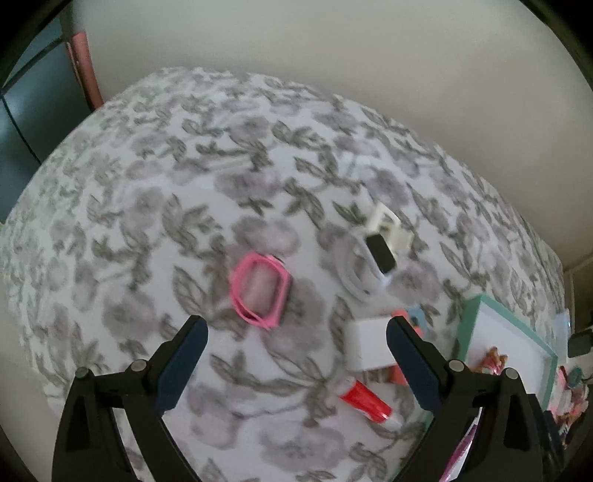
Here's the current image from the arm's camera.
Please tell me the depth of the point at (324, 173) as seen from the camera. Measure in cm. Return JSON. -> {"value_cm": 26.5}
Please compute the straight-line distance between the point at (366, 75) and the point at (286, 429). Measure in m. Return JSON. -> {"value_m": 0.543}
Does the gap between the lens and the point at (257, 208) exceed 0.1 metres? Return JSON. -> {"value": true}
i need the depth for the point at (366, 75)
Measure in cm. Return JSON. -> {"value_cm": 32.3}
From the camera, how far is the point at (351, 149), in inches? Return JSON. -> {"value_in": 11.5}
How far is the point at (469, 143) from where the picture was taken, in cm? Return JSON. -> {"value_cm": 31.4}
